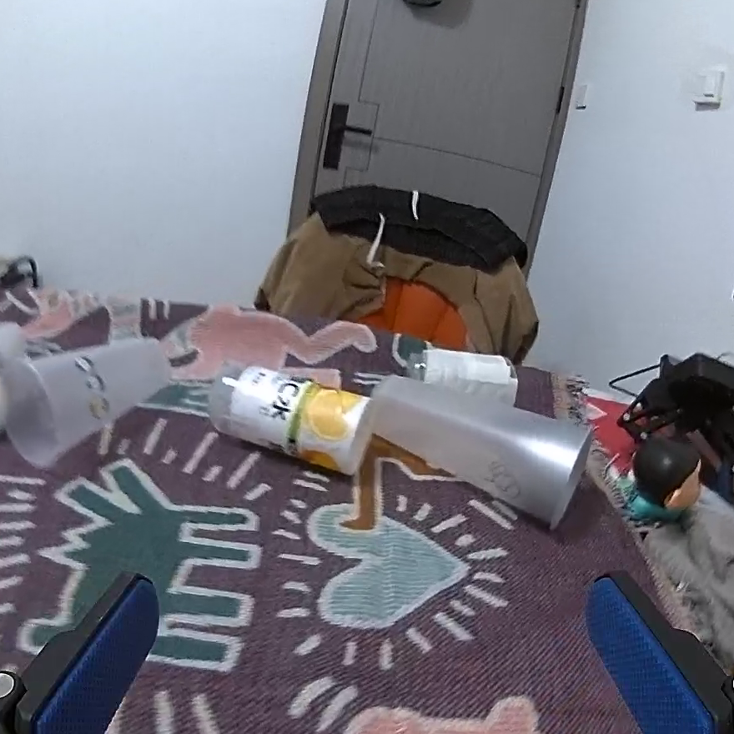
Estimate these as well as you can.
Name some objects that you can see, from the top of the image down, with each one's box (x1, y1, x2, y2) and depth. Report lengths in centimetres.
brown jacket: [256, 214, 539, 363]; 108.6 cm
orange chair: [354, 277, 468, 350]; 113.2 cm
frosted plastic cup: [3, 338, 171, 468]; 32.0 cm
white labeled container: [407, 348, 518, 405]; 48.4 cm
white labeled container: [209, 364, 374, 475]; 37.6 cm
frosted plastic cup: [373, 376, 592, 529]; 36.8 cm
doll head figurine: [632, 436, 701, 510]; 37.5 cm

